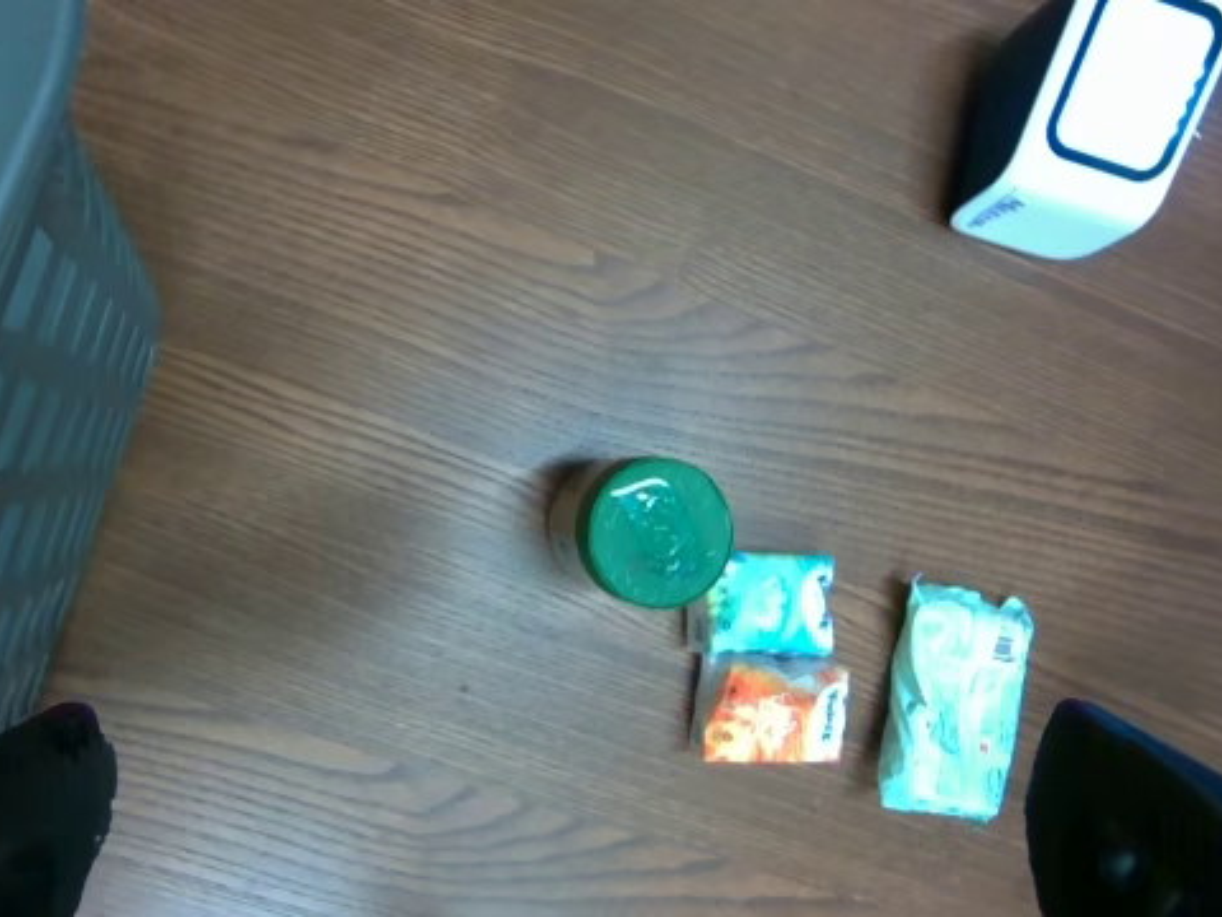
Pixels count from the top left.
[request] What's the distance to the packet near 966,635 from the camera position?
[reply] 0.444 metres
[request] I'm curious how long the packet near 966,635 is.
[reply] 0.118 metres
